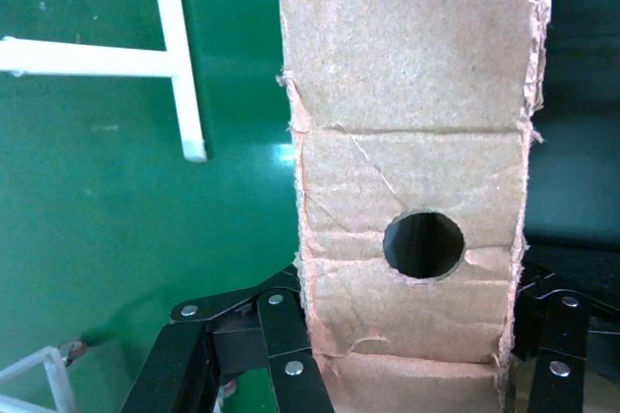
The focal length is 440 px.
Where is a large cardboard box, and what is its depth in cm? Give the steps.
Location: (414, 56)
Edge pixels: (299, 208), (523, 208)
Size in the image = 523 − 299 = 224 px
Actual size ≈ 5.2 cm
Distance from the camera = focal length × actual size / size in the image = 440 × 5.2 / 224 = 10.2 cm
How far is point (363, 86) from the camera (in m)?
0.097
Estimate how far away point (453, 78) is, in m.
0.094
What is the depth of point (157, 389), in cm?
9.0
